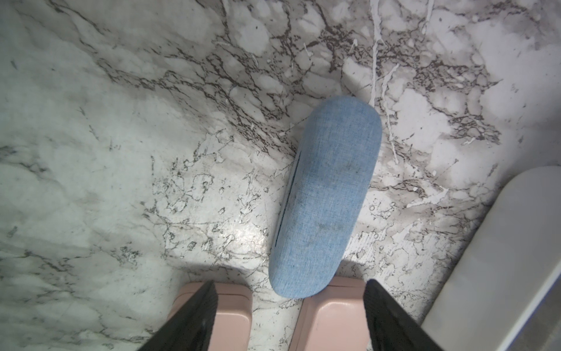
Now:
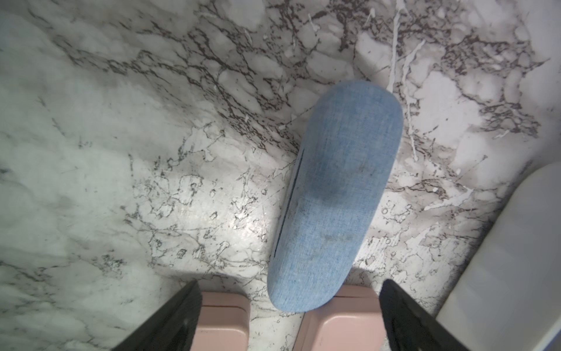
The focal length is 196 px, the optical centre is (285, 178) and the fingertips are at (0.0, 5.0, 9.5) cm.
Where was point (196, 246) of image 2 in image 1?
[205, 239]
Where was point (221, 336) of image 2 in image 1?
[227, 320]
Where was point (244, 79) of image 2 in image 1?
[251, 94]
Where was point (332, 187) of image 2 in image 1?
[324, 182]
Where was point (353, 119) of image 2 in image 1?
[340, 126]
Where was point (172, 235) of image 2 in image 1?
[184, 229]
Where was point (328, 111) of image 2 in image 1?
[320, 119]
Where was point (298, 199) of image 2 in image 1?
[296, 192]
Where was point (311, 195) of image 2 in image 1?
[307, 188]
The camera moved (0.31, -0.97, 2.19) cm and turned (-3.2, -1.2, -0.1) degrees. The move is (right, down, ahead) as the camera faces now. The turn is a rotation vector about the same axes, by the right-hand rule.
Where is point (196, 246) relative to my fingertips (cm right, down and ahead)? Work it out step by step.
In image 1: (205, 239)
Lens distortion: small
With the camera's turn undone = (205, 239) rotated by (3.2, 1.2, 0.1) degrees = (211, 227)
Shift in y = 227 - 246 = -19 px
Pixels from centre = 227 - 178 = 49 px
Depth = (focal length × move down - pixels from centre × move ahead) / shift = (196 × (-0.97) - 49 × 2.19) / (-19) = (-190.12 - 107.31) / (-19) = -297.43 / (-19) = 15.7 cm
Right of the camera ≈ -7.1 cm
Down from the camera ≈ 5.1 cm
Offset = (right, down, depth) - fingertips = (-7.1, 5.1, 15.7) - (0.0, 5.0, 9.5) = (-7.1, 0.1, 6.2) cm
Would closing now pinch that exact spot? no
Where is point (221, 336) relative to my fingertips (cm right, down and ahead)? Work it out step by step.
In image 1: (227, 320)
Lens distortion: small
With the camera's turn undone = (227, 320) rotated by (3.2, 1.2, 0.1) degrees = (233, 303)
Shift in y = 303 - 336 = -33 px
Pixels from centre = 303 - 178 = 125 px
Depth = (focal length × move down - pixels from centre × move ahead) / shift = (196 × (-0.97) - 125 × 2.19) / (-33) = (-190.12 - 273.75) / (-33) = -463.87 / (-33) = 14.1 cm
Right of the camera ≈ -4.7 cm
Down from the camera ≈ 10.7 cm
Offset = (right, down, depth) - fingertips = (-4.7, 10.7, 14.1) - (0.0, 5.0, 9.5) = (-4.7, 5.7, 4.6) cm
Would closing now pinch that exact spot? no
